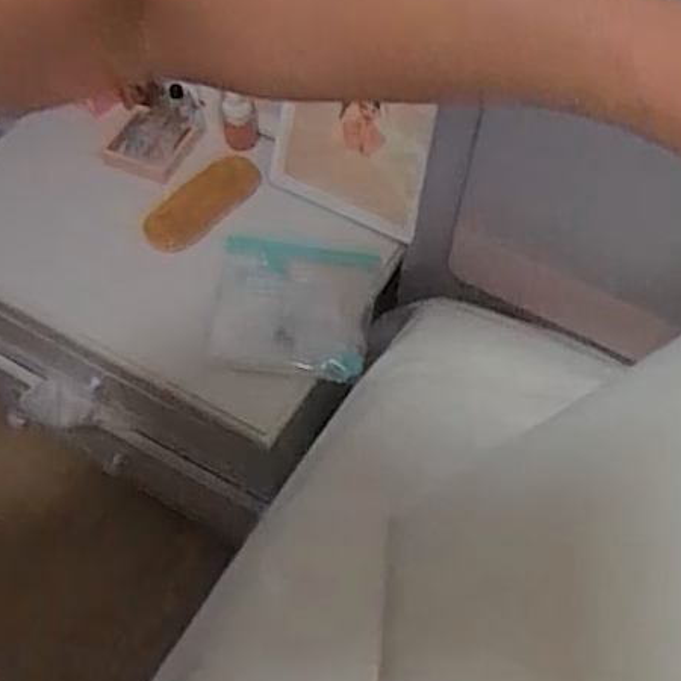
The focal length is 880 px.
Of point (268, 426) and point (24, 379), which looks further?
point (24, 379)

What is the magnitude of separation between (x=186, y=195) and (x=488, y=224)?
0.346 metres

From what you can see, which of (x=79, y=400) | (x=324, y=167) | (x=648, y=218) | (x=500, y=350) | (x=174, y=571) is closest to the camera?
(x=648, y=218)

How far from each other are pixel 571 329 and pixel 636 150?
0.640 feet

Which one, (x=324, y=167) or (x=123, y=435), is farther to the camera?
(x=123, y=435)

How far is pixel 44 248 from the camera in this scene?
3.047 feet

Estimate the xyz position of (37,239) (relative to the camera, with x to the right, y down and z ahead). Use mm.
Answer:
(-322, -107, 935)

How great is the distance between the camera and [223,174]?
3.287 ft

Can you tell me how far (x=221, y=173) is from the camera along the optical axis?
1.003 meters

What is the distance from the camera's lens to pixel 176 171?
0.994m

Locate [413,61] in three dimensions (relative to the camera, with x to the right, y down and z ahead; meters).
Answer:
(0.026, -0.099, 0.310)

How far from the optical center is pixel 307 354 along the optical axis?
866 mm

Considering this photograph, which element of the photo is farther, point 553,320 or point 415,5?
point 553,320

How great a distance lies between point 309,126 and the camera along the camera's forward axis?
927 millimetres

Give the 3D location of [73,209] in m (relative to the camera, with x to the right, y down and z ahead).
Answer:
(-0.288, -0.141, 0.949)

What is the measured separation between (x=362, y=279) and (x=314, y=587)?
0.348m

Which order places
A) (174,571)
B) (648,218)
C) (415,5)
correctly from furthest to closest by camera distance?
(174,571), (648,218), (415,5)

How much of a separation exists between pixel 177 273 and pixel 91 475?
0.507 m

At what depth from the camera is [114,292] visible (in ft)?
2.941

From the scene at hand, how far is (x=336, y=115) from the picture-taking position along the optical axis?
2.968 ft

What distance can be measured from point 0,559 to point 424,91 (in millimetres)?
1127

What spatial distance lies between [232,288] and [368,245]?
0.157 m

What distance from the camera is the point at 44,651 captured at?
1173 mm
